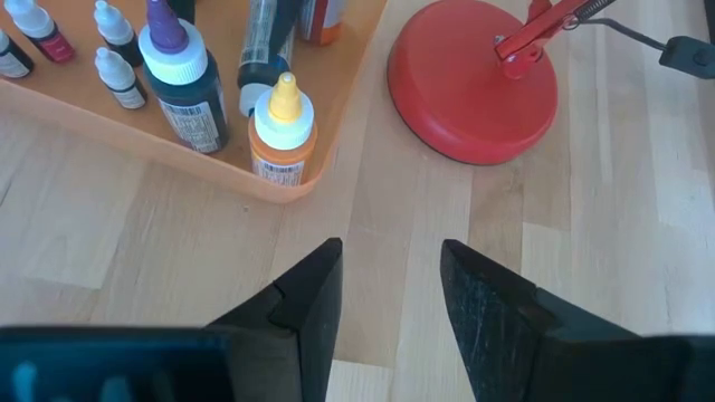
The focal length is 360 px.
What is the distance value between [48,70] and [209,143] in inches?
4.76

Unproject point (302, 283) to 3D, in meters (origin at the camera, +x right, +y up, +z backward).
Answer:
(-0.011, -0.017, -0.076)

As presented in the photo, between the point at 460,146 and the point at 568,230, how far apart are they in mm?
121

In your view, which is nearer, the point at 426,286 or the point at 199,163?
the point at 199,163

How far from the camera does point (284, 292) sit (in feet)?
0.235

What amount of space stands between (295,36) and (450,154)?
15.7 centimetres

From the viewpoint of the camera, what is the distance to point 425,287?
0.855 ft

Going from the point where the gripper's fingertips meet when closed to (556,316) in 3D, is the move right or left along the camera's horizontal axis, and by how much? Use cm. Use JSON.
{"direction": "right", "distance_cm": 2.4}

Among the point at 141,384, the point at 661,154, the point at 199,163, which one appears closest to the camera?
the point at 141,384

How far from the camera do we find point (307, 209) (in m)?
0.256

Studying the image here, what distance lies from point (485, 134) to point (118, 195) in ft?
0.850

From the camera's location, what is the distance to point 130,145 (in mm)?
222

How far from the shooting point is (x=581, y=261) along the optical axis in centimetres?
29.8

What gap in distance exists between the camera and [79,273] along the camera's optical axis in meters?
0.212

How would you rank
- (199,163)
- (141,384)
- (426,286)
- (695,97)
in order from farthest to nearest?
1. (695,97)
2. (426,286)
3. (199,163)
4. (141,384)

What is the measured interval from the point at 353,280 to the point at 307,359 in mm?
184

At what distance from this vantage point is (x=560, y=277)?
0.950 ft

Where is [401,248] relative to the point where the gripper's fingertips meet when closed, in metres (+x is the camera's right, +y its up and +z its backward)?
(0.022, -0.017, -0.155)

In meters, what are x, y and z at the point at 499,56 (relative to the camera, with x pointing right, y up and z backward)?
(0.102, 0.102, -0.255)

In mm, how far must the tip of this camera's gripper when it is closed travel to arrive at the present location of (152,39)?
142

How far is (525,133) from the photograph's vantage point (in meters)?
0.286

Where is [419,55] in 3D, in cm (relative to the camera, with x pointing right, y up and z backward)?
(4.9, 11.3, -28.3)

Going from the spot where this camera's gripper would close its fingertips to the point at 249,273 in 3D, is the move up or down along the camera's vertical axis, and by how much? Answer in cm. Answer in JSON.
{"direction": "down", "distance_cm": 2.9}

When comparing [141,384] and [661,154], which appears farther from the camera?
[661,154]

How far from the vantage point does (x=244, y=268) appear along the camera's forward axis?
235mm

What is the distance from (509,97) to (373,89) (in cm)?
11.0

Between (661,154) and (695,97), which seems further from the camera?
(695,97)
